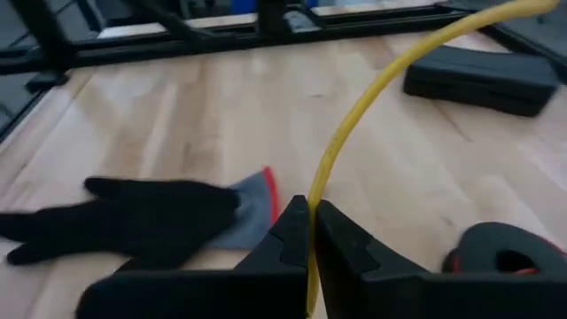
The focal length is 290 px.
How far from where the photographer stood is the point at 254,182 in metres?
0.252

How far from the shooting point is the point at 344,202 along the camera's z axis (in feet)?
0.843

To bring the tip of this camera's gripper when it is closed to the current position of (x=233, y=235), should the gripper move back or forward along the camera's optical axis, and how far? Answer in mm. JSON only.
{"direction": "forward", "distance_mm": 116}

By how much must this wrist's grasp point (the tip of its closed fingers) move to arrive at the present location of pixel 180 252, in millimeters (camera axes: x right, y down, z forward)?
(-91, 52, 109)

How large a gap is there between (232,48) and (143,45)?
0.499 feet

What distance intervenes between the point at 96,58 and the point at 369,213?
50.1 centimetres

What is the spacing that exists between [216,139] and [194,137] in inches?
1.08

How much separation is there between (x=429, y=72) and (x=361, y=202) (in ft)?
0.655

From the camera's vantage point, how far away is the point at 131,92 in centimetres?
41.2

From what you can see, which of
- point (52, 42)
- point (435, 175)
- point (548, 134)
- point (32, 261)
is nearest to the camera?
point (32, 261)

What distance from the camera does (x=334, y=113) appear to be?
0.352m

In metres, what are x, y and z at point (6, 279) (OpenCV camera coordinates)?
(-0.216, 0.092, 0.221)

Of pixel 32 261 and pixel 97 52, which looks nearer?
pixel 32 261

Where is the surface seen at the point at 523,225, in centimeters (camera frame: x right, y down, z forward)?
(19.4, 5.3, 23.0)

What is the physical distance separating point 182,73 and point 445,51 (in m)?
0.377

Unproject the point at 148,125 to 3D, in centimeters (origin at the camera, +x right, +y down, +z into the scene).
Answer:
(-16.9, -4.4, 35.3)

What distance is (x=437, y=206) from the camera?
0.815ft

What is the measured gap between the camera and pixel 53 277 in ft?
0.720

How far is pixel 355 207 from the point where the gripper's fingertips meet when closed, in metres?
0.153

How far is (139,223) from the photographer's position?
0.236m

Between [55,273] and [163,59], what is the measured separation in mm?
368

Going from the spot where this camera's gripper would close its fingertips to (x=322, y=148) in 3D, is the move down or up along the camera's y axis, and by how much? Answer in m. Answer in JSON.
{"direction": "up", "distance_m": 0.032}

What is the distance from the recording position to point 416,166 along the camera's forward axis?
0.283 m

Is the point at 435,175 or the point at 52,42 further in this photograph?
the point at 52,42

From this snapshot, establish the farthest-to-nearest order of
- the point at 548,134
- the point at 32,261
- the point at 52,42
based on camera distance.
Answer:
the point at 52,42, the point at 548,134, the point at 32,261

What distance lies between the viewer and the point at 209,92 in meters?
0.402

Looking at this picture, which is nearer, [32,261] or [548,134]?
[32,261]
